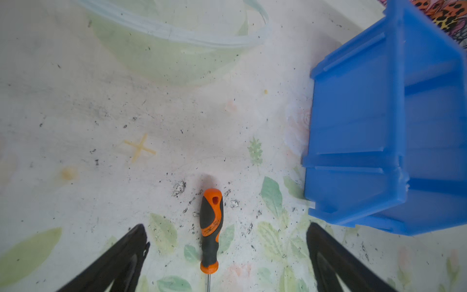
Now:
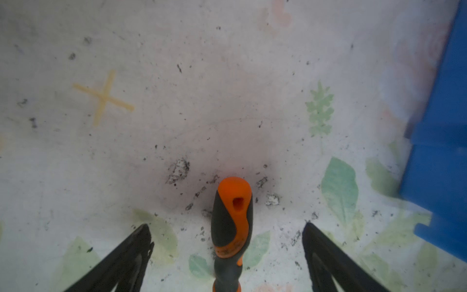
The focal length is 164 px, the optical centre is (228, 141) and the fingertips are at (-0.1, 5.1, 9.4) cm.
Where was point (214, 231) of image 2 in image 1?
[202, 220]
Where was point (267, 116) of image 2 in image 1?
[228, 155]
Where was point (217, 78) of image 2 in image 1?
[201, 136]
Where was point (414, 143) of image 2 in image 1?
[306, 166]
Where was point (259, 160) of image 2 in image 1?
[225, 179]
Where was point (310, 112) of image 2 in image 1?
[250, 152]
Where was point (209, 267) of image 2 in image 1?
[197, 253]
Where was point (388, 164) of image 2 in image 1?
[295, 179]
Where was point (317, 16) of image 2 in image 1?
[249, 106]
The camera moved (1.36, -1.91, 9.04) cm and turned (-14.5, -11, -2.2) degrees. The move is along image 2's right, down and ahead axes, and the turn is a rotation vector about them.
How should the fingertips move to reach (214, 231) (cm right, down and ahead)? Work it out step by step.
Match in image 1: (202, 220)
Lens distortion: small
Corrected for the turn = (202, 220) rotated by (14.5, 11, 2.2) degrees = (233, 172)
Shift in y = 172 - 231 = -59 px
Pixels from centre = 172 - 141 = 31 px
Depth = (focal length × move down - pixels from centre × move ahead) / shift = (164 × (-1.91) - 31 × 9.04) / (-59) = (-313.24 - 280.24) / (-59) = -593.48 / (-59) = 10.1 cm
Right of the camera ≈ -0.9 cm
Down from the camera ≈ 5.2 cm
Offset = (right, down, depth) - fingertips = (-0.9, 5.2, 10.1) - (-0.1, 5.1, 9.4) = (-0.8, 0.1, 0.7) cm
Between the fingers? maybe
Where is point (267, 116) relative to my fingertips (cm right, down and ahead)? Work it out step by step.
Match in image 1: (228, 155)
Lens distortion: small
Corrected for the turn = (228, 155) rotated by (14.5, 11, 2.2) degrees = (260, 114)
Shift in x = 260 - 267 = -7 px, too small to triangulate
Depth ≈ 11.1 cm
Right of the camera ≈ 2.6 cm
Down from the camera ≈ -1.5 cm
Offset = (right, down, depth) - fingertips = (2.6, -1.5, 11.1) - (-0.1, 5.1, 9.4) = (2.7, -6.6, 1.7) cm
Between the fingers? no
